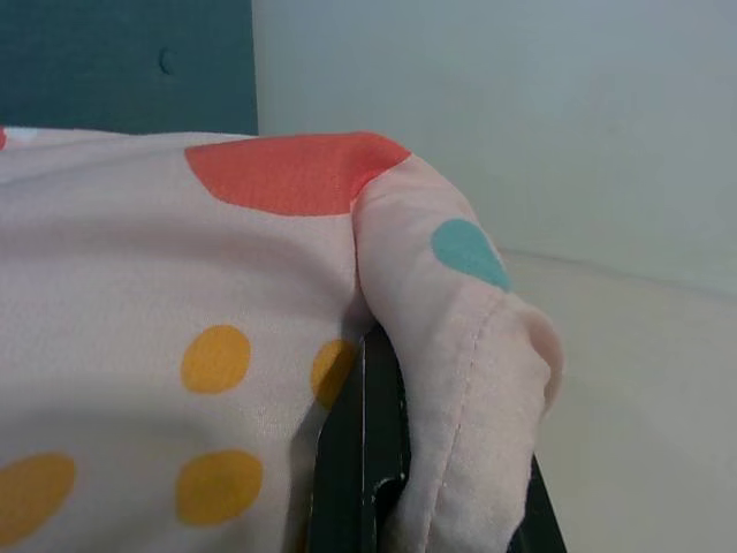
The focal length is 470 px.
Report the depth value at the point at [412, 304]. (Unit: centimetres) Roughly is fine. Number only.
8
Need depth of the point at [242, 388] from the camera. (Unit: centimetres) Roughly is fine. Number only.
8
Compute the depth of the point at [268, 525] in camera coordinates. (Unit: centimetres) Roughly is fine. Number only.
7
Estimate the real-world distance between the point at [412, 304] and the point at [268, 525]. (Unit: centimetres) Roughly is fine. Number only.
4
